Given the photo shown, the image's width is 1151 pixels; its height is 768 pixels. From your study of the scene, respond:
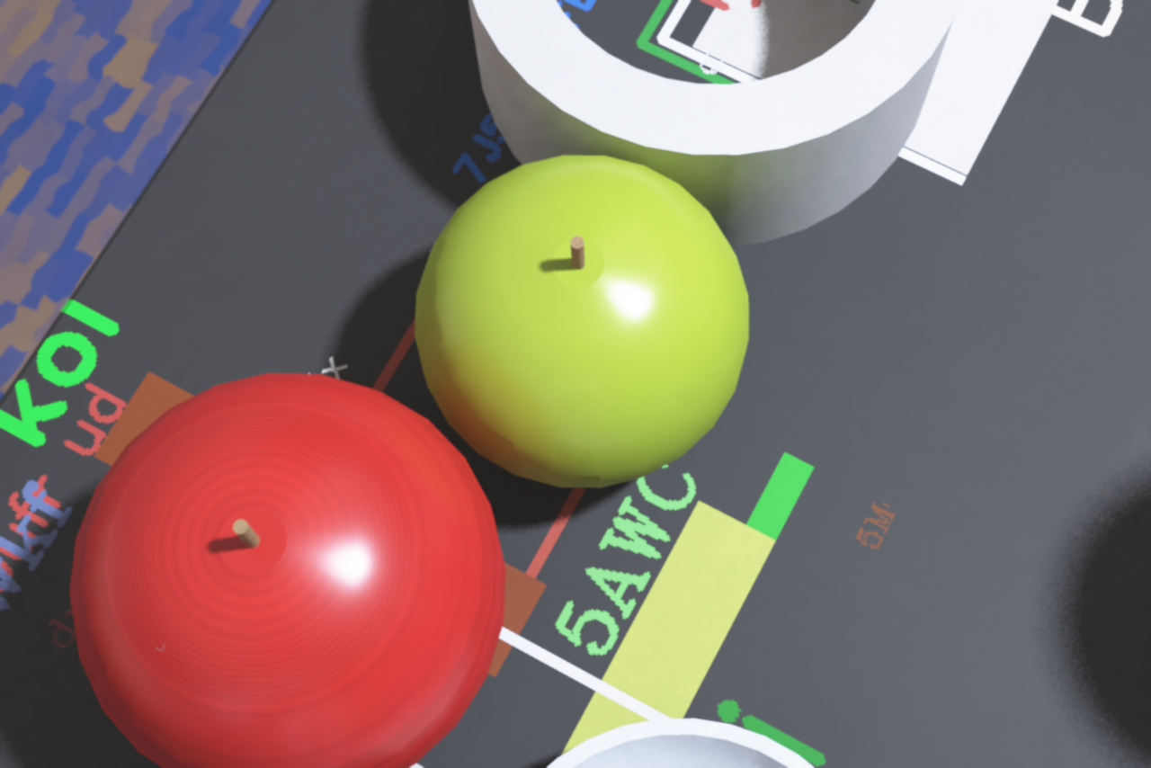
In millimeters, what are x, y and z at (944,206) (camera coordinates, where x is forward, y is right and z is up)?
(397, 84, 40)

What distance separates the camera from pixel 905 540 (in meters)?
0.373

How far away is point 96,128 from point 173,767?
1.193 meters

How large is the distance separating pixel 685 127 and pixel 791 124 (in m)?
0.021

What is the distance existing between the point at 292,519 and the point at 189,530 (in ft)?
0.059

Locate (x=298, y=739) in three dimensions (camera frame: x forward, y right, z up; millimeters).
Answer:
(302, -48, -61)

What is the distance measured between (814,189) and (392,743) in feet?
0.492

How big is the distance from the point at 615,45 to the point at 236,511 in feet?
0.544

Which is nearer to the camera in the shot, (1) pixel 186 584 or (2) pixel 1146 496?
(1) pixel 186 584

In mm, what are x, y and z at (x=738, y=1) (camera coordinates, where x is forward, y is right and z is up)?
(415, 39, 91)

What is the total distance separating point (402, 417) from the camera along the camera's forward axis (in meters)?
0.324

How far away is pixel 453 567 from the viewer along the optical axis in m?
0.311

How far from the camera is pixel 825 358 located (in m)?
0.386

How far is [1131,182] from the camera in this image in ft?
1.306

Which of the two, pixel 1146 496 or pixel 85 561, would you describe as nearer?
pixel 85 561

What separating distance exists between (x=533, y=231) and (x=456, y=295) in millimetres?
19

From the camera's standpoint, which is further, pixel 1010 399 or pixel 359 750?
pixel 1010 399

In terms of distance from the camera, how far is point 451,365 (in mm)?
337

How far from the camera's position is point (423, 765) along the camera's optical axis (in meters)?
0.360

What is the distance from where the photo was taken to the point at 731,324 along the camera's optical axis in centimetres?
34.0

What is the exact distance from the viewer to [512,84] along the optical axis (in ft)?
1.202
